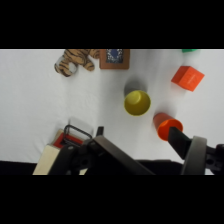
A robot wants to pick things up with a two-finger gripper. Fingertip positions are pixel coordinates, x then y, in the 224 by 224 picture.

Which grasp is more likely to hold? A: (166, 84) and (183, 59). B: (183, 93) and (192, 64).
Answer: B

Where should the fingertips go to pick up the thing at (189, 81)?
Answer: [[178, 90], [195, 67]]

